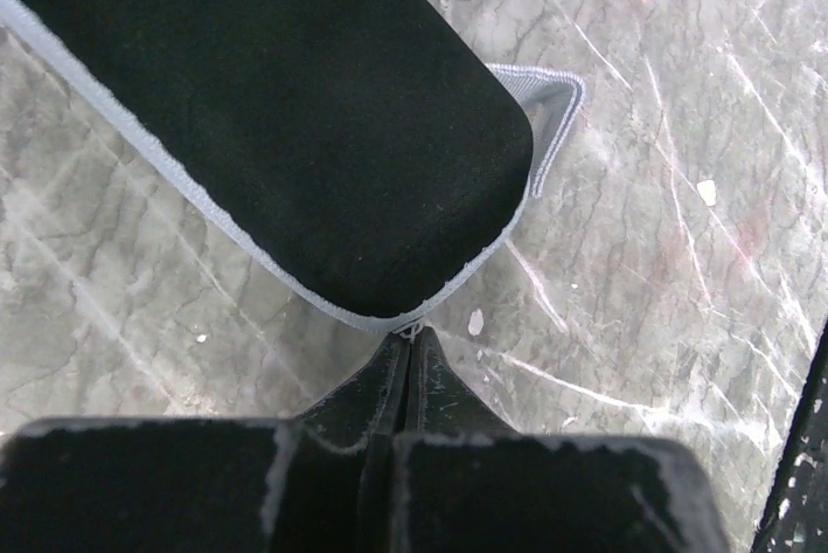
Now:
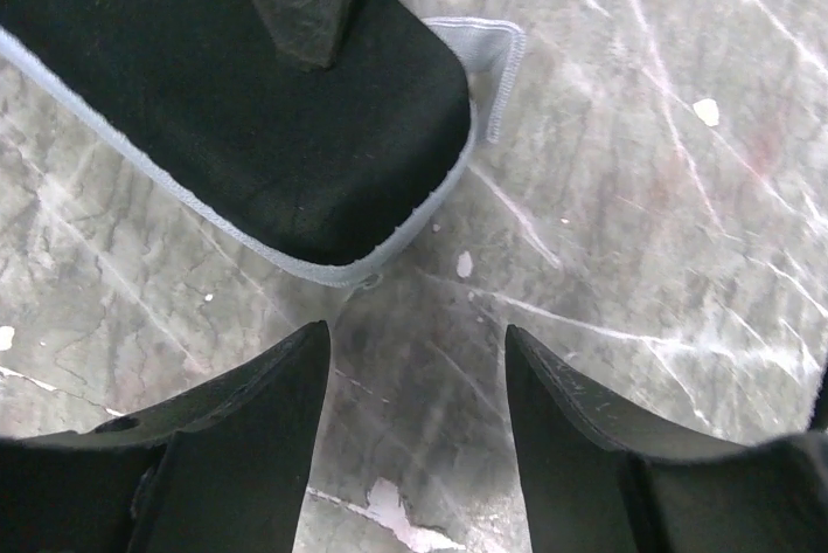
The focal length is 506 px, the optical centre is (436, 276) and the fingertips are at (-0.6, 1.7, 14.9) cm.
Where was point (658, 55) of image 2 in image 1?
[669, 132]
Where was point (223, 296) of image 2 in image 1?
[218, 338]
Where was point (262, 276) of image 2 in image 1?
[264, 319]
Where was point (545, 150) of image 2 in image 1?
[562, 213]
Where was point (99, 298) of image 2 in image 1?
[70, 330]
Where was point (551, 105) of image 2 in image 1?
[571, 169]
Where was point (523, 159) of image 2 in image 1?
[541, 220]
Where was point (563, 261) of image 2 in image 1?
[569, 325]
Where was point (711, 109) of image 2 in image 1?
[711, 190]
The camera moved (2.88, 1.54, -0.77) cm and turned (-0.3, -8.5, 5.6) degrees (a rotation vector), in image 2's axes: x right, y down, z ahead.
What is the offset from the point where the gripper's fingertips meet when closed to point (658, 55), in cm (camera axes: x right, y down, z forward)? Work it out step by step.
In image 1: (669, 132)
Lens distortion: small
With the camera's turn undone = (669, 132) rotated by (0.3, 8.5, -5.6) degrees = (751, 89)
Shift in x = 751 − 658 = 93 px
Pixels from centre = 751 − 436 = 315 px
Depth = (focal length × move right − pixels from centre × move ahead) ÷ shift = (506 × 2.88 − 315 × (-0.77)) ÷ 93 = (1457.28 − (-242.55)) ÷ 93 = 1699.83 ÷ 93 = 18.3 cm
Right of the camera = (x − centre x) × depth ÷ focal length = (658 − 436) × 18.3 ÷ 506 = 8.0 cm
Down from the camera = (y − centre y) × depth ÷ focal length = (55 − 276) × 18.3 ÷ 506 = -8.0 cm
Offset = (right, down, depth) − fingertips = (8.0, -8.0, 18.3) − (-0.6, 1.7, 14.9) = (8.6, -9.7, 3.4) cm
Is that point where the fingertips would close? no
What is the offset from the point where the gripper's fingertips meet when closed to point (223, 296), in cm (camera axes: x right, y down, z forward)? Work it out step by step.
In image 1: (218, 338)
Lens distortion: small
With the camera's turn undone = (218, 338) rotated by (0.3, 8.5, -5.6) degrees = (309, 349)
Shift in x = 309 − 223 = 86 px
Pixels from centre = 309 − 436 = -127 px
Depth = (focal length × move right − pixels from centre × move ahead) ÷ shift = (506 × 2.88 − (-127) × (-0.77)) ÷ 86 = (1457.28 − 97.79) ÷ 86 = 1359.49 ÷ 86 = 15.8 cm
Right of the camera = (x − centre x) × depth ÷ focal length = (223 − 436) × 15.8 ÷ 506 = -6.7 cm
Down from the camera = (y − centre y) × depth ÷ focal length = (296 − 276) × 15.8 ÷ 506 = 0.6 cm
Offset = (right, down, depth) − fingertips = (-6.7, 0.6, 15.8) − (-0.6, 1.7, 14.9) = (-6.1, -1.1, 0.9) cm
Is that point where the fingertips would close? no
